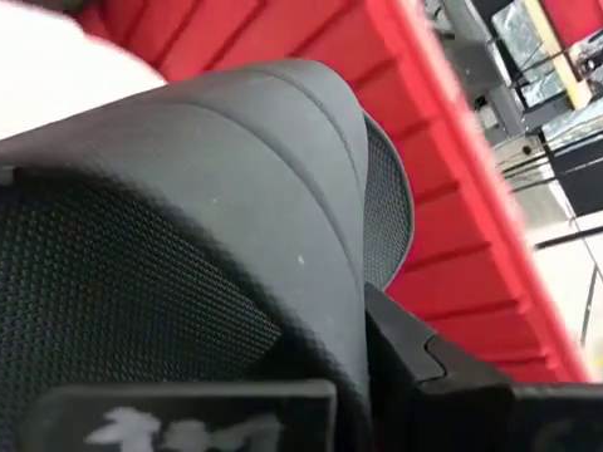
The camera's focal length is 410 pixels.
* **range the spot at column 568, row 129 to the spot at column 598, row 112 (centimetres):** 16.1
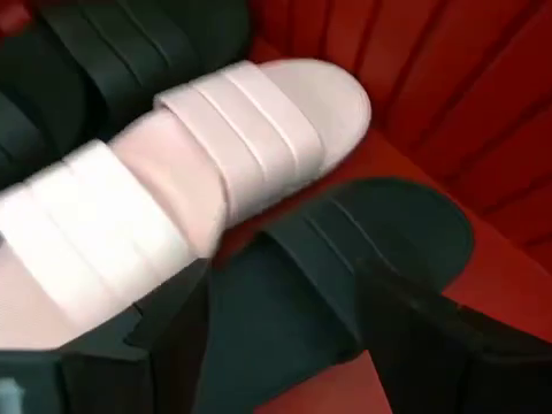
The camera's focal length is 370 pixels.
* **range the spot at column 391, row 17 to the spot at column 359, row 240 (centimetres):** 11.9
